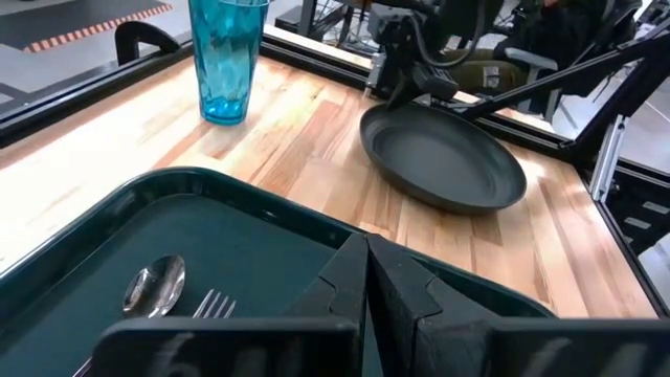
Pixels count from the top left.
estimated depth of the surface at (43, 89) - 180.1 cm
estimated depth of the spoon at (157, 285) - 26.2 cm
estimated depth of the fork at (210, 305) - 27.0 cm
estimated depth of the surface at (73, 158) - 35.1 cm
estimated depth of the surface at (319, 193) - 40.9 cm
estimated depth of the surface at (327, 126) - 53.2 cm
